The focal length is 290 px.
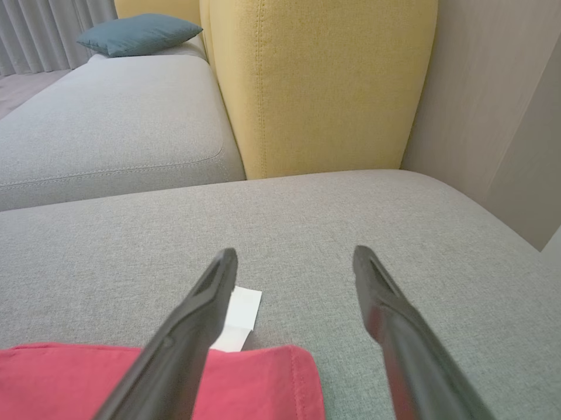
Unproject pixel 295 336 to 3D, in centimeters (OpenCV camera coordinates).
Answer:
(1.1, 9.0, 19.7)

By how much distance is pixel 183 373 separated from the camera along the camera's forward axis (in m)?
0.064

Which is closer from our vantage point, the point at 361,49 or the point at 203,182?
the point at 361,49

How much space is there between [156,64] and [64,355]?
4.001 feet

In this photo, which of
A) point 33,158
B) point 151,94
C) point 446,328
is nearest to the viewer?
point 446,328

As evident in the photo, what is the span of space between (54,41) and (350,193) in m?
3.823

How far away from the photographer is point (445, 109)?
18.82 inches

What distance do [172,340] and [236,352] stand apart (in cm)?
11.7

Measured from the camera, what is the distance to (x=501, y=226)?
332mm

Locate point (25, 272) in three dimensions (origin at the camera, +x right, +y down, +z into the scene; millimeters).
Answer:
(-220, 54, 245)

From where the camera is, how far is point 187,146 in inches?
22.23

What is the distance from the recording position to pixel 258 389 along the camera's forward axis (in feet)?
0.506

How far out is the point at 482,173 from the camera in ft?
1.407

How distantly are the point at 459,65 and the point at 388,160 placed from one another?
0.183 m

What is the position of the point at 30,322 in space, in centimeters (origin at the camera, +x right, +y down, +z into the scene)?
(-18.2, 8.2, 20.3)

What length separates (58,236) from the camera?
29.1 centimetres

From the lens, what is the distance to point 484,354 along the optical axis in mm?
189

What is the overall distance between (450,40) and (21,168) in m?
0.730

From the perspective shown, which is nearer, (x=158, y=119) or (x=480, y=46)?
(x=480, y=46)

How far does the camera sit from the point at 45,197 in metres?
0.488

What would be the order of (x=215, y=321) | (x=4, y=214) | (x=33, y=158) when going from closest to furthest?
(x=215, y=321) → (x=4, y=214) → (x=33, y=158)

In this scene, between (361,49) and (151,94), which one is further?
(151,94)

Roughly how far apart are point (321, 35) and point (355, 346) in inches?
15.75
